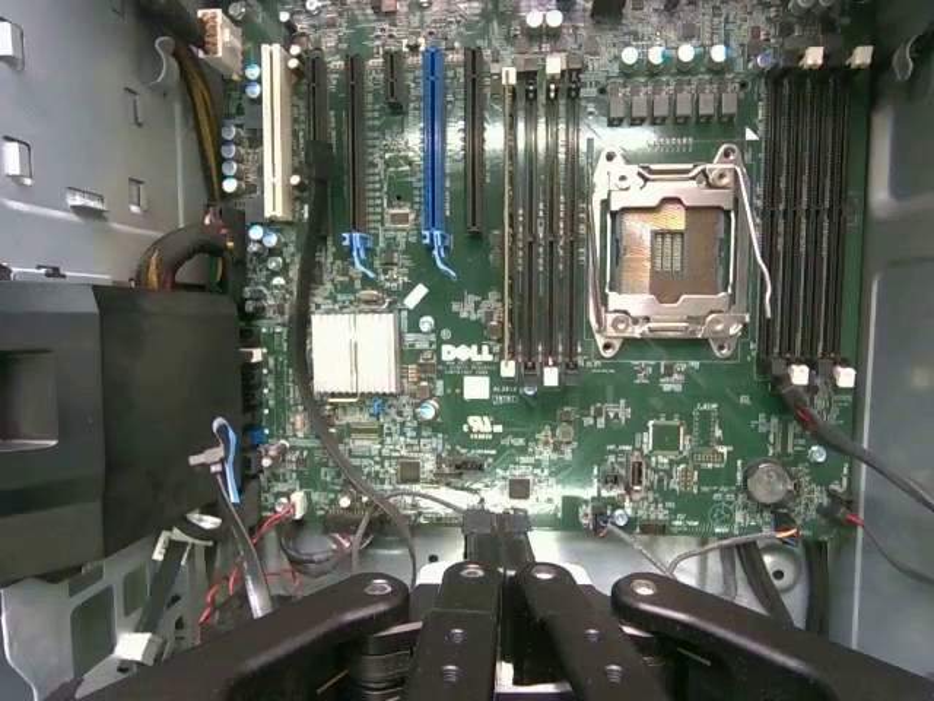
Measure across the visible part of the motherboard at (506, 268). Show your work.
Real size ~ 30.7 cm
Edge pixels: (248, 268), (858, 268)
Size in the image = 858 - 248 = 610 px
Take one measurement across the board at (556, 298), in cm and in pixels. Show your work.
Real size ~ 25.1 cm
Edge pixels: (556, 31), (556, 527)
Size in the image = 527 - 31 = 496 px
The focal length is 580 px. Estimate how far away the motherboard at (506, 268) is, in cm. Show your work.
Depth = focal length * real size / size in the image = 580 * 30.7 / 610 = 29.2 cm
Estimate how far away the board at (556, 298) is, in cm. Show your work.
Depth = focal length * real size / size in the image = 580 * 25.1 / 496 = 29.4 cm
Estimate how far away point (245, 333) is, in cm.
30.6
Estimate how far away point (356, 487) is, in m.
0.310
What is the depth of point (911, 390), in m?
0.240
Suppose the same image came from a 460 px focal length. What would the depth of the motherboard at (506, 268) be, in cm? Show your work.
Depth = focal length * real size / size in the image = 460 * 30.7 / 610 = 23.2 cm
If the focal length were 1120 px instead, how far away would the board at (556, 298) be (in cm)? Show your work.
Depth = focal length * real size / size in the image = 1120 * 25.1 / 496 = 56.7 cm
